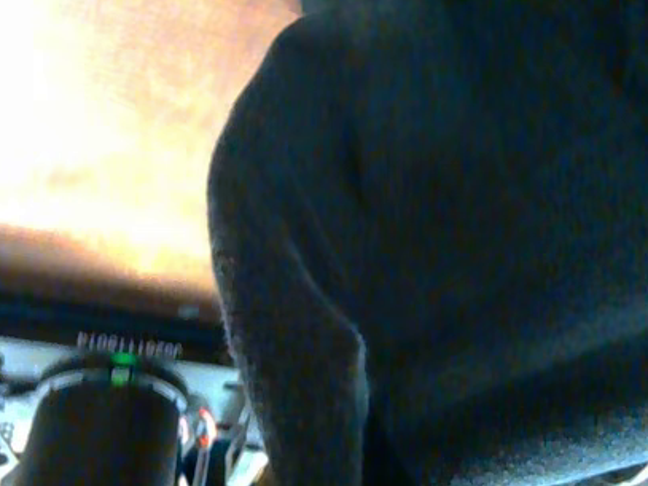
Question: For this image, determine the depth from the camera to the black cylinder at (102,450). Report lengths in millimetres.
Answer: 201

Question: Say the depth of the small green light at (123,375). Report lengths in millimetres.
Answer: 225

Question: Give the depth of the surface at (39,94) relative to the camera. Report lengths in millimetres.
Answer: 171

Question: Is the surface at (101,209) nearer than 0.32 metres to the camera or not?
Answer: yes

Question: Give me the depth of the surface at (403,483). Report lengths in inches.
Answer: 2.5

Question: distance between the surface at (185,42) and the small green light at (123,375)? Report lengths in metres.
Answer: 0.141

